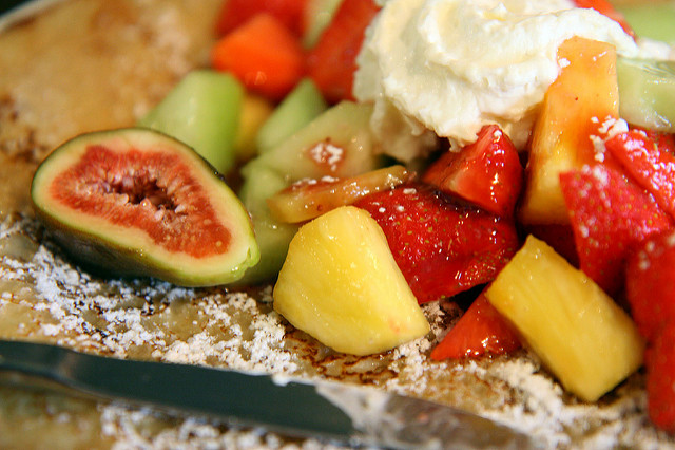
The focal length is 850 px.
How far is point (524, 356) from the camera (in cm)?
15.8
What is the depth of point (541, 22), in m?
0.166
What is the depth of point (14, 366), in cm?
14.0
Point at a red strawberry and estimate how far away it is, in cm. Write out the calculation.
Pixel: (440, 239)
Edges: (355, 203), (501, 266)
Apparent size = √((501 - 355)² + (266 - 203)²) = 159 px
Real size ≈ 3.1 cm
Distance = focal length · real size / apparent size = 850 · 3.1 / 159 = 16.6 cm
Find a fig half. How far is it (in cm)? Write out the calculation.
Pixel: (145, 208)
Edges: (37, 170), (258, 252)
Apparent size = √((258 - 37)² + (252 - 170)²) = 236 px
Real size ≈ 4.8 cm
Distance = focal length · real size / apparent size = 850 · 4.8 / 236 = 17.3 cm
